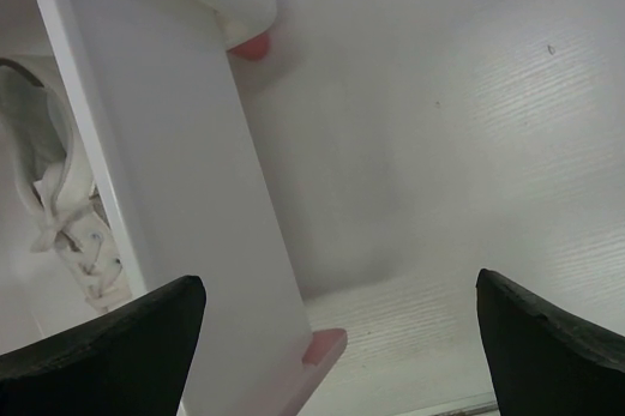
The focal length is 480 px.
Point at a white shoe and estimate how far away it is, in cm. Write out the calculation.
Pixel: (23, 86)
Edge pixels: (12, 58), (92, 306)
Span in pixels = √((92 - 12)² + (306 - 58)²) = 261 px
Actual span ≈ 15.8 cm
Depth = focal length · actual span / span in pixels = 480 · 15.8 / 261 = 29.1 cm
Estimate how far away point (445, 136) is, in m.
0.376
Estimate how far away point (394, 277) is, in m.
0.402
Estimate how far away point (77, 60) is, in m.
0.176
